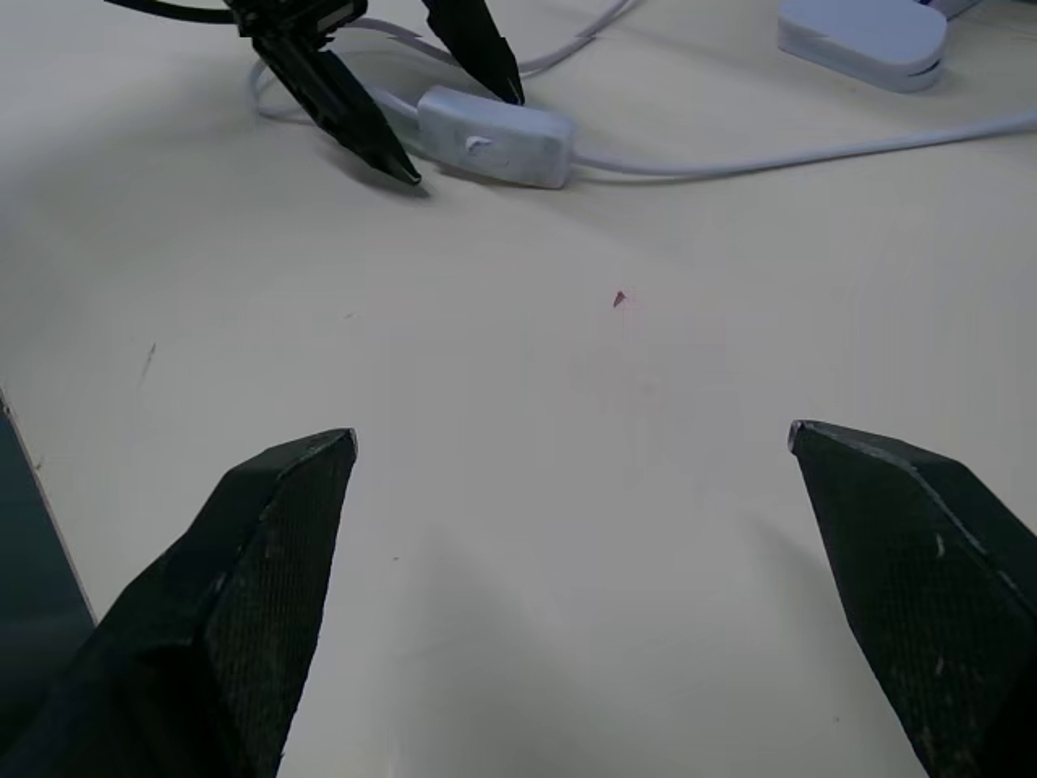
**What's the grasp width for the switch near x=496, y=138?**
Around 1.1 inches, I'd say.

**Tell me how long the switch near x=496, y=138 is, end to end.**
close to 2.5 inches

